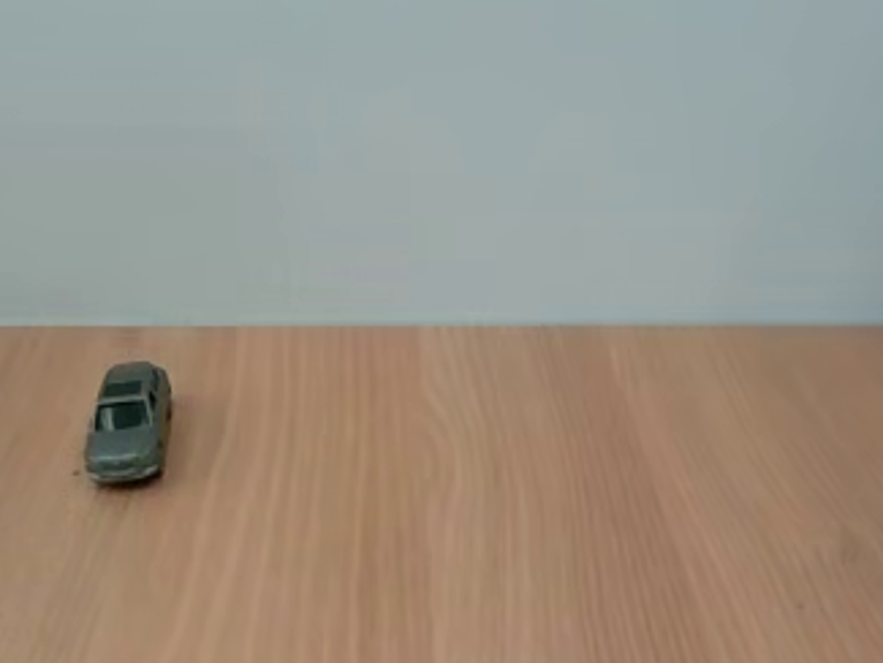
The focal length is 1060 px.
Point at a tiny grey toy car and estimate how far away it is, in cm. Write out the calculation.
Location: (134, 408)
Opposite edges: (94, 416), (168, 431)
Size in the image = √((168 − 94)² + (431 − 416)²) = 76 px
Real size ≈ 2.7 cm
Distance = focal length × real size / size in the image = 1060 × 2.7 / 76 = 37.7 cm
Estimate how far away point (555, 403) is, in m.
0.432
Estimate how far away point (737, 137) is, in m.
0.439
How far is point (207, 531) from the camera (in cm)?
35.9
